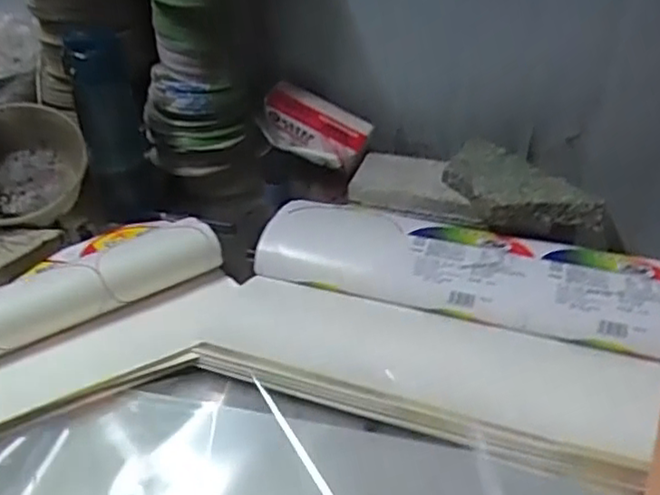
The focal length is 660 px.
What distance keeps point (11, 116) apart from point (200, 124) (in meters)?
0.296

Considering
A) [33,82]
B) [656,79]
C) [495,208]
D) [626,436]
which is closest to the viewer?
[626,436]

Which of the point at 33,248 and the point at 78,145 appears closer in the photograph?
the point at 33,248

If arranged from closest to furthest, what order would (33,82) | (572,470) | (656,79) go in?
1. (572,470)
2. (656,79)
3. (33,82)

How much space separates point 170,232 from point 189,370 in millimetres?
204

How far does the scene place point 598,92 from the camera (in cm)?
92.0

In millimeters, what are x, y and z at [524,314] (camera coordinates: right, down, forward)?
(211, 73, 729)

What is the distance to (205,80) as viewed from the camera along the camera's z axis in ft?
3.058

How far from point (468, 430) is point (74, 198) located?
70.2 centimetres

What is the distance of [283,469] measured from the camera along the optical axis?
60.6 cm

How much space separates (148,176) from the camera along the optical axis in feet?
3.216

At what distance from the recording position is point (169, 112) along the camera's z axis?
94.7cm

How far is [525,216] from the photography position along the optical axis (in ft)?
2.664

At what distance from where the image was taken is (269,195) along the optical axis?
0.981 metres

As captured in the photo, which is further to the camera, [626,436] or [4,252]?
[4,252]

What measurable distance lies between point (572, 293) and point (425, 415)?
23.5cm

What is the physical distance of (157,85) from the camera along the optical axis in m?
0.958

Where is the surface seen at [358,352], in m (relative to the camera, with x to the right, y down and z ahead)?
(0.032, 0.119, 0.754)

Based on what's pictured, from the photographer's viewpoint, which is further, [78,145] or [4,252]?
[78,145]

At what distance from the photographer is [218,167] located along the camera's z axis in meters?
0.964

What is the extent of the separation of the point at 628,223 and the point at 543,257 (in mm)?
272

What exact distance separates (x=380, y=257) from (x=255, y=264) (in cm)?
15.7

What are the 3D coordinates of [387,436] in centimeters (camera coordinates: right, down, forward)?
(5.4, 17.7, 62.0)
